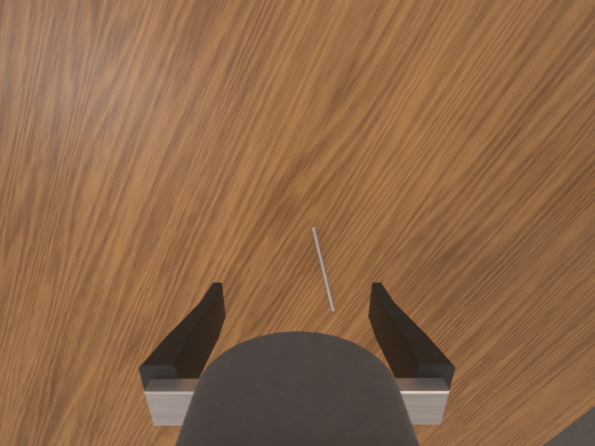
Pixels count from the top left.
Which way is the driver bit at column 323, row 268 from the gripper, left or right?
right
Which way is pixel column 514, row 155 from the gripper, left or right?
right
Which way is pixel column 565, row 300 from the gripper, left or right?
right
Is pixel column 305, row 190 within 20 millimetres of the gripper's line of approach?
No.
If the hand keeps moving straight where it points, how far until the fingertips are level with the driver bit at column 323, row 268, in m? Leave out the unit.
0.075
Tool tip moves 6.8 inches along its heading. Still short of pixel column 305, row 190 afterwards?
No.
